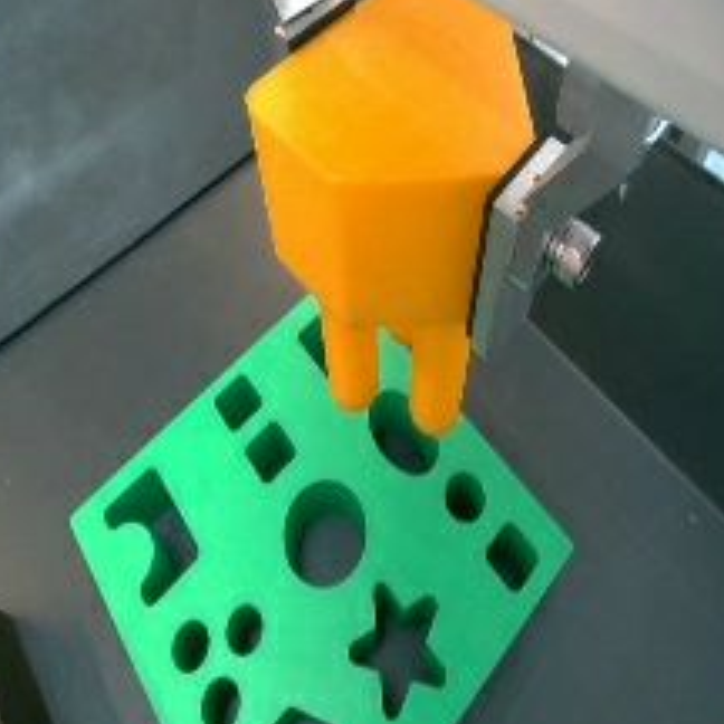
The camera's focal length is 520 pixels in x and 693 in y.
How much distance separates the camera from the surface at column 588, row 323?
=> 404 millimeters
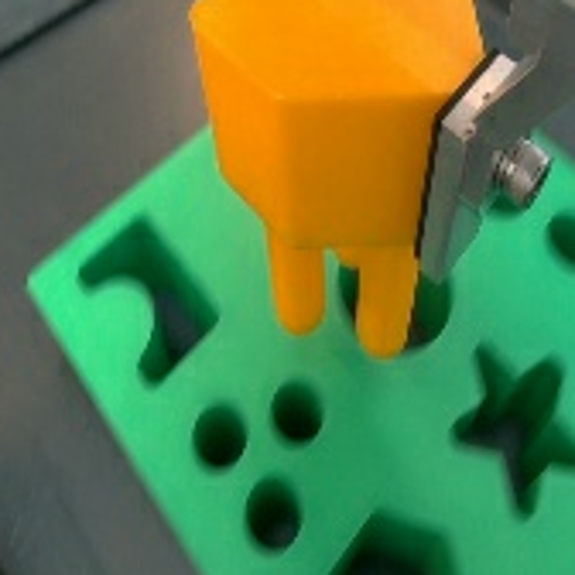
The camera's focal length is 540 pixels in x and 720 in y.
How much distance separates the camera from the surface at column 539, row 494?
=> 205 millimeters
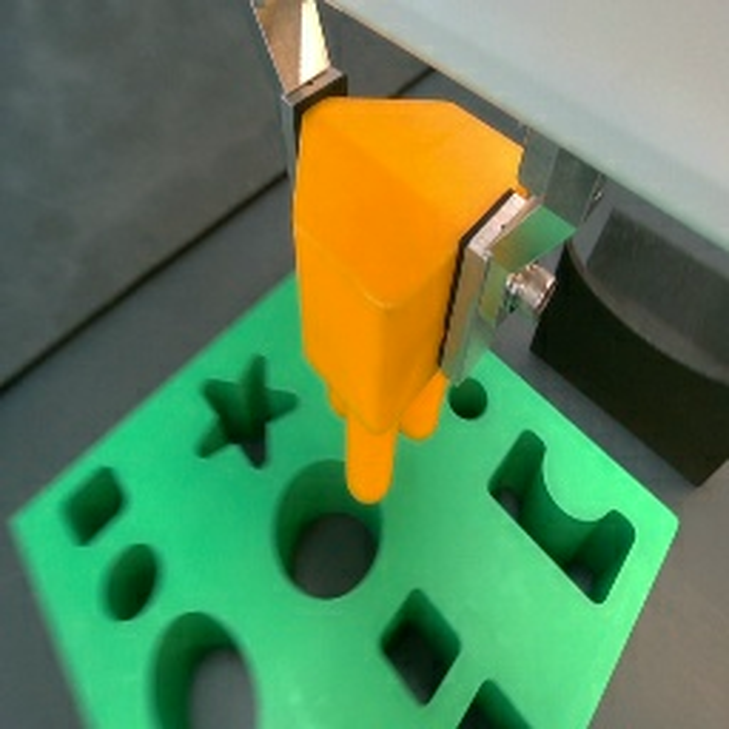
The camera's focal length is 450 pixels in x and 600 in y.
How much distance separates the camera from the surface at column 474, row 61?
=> 74 millimeters
